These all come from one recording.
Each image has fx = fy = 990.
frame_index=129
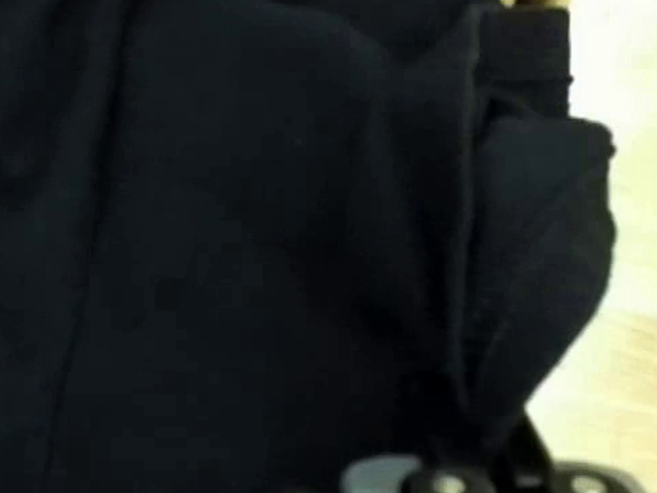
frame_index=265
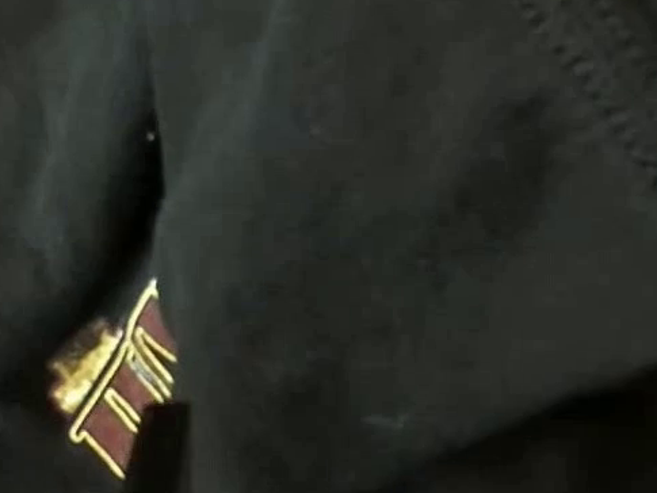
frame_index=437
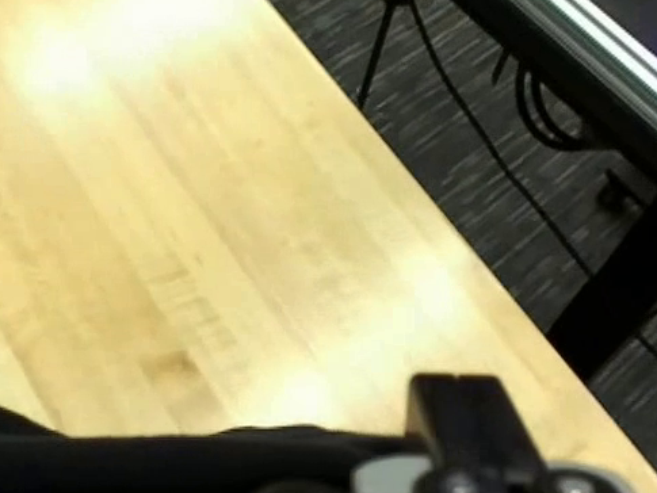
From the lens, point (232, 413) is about 50.5 cm away.
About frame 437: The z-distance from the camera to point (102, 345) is 51.6 cm.
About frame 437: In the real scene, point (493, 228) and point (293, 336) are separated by 130.0 cm, point to point.
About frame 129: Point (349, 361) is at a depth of 17.8 cm.
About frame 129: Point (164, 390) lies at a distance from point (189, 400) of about 0.6 cm.
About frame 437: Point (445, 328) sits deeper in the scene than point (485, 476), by 42.7 cm.
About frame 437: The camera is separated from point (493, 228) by 179.8 cm.
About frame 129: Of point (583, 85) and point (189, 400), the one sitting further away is point (583, 85).
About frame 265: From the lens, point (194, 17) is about 19.1 cm away.
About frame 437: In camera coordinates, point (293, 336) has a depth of 53.9 cm.
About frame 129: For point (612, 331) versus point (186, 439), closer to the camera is point (186, 439).
